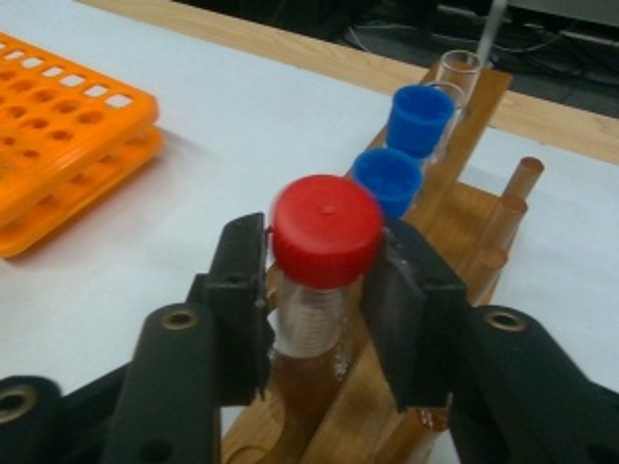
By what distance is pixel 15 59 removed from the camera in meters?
0.285

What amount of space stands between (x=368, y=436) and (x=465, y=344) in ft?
0.369

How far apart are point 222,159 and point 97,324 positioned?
0.137 meters

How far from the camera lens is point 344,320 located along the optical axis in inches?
3.91

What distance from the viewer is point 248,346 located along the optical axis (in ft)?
0.245

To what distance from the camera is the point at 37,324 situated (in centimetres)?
20.5

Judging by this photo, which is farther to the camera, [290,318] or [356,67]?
[356,67]

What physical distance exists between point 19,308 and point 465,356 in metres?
0.223

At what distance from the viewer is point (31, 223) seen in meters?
0.218

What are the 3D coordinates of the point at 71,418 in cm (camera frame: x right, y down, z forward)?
(-3.3, 2.6, 5.8)

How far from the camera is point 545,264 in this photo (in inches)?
9.69

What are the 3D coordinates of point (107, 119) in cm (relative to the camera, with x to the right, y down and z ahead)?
(-11.5, -6.4, 24.0)

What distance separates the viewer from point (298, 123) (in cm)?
32.5

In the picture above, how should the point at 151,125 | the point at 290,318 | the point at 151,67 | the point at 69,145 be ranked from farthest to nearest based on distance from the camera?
1. the point at 151,67
2. the point at 151,125
3. the point at 69,145
4. the point at 290,318

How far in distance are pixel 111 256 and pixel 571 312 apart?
0.790 ft

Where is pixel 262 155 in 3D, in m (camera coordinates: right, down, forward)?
(-0.033, -0.053, 0.299)

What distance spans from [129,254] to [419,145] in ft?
0.587

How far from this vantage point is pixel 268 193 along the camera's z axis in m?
0.274

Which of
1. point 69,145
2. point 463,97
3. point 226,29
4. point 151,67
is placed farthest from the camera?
point 226,29

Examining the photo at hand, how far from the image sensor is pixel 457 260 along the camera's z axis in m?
0.225

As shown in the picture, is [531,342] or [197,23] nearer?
[531,342]

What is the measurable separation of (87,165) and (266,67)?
0.204 metres

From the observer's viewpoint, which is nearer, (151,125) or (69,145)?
(69,145)
